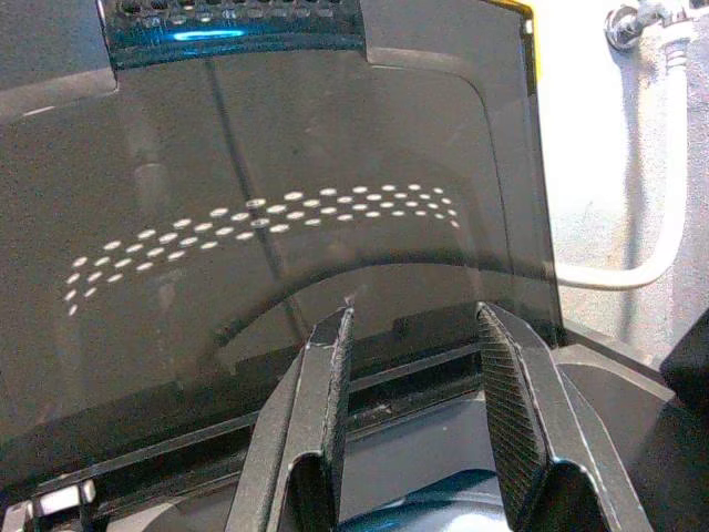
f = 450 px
pixel (90, 358) camera depth	11 inches
pixel (371, 307) depth estimate	13 inches
which farther pixel (188, 104) vs pixel (509, 36)	pixel (509, 36)
depth of pixel (678, 362)	12 inches
pixel (423, 177) z distance from camera	13 inches
pixel (267, 353) z-depth	13 inches
